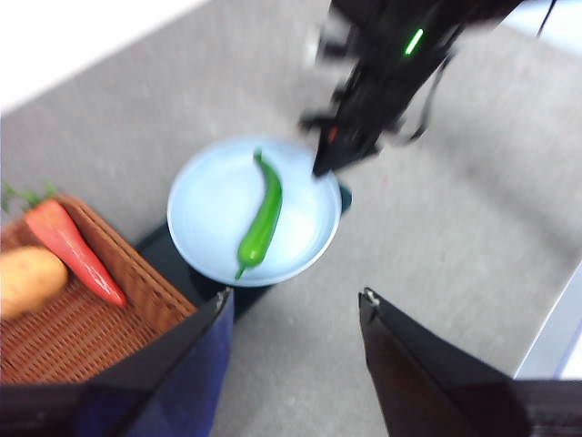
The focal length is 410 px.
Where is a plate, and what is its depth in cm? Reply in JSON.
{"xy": [209, 245], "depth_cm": 48.3}
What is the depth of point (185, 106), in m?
0.655
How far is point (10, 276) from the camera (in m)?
0.418
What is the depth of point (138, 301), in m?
0.445
